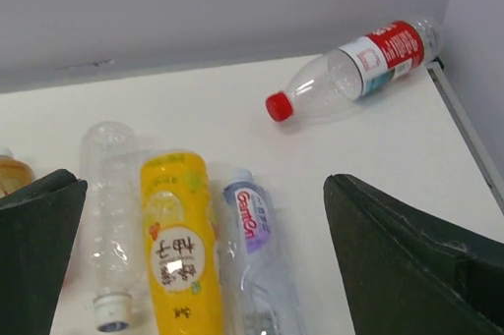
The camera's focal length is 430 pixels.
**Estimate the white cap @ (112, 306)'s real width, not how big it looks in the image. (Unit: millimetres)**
roughly 30 mm

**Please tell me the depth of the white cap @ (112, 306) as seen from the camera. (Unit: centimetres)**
roughly 34.8 cm

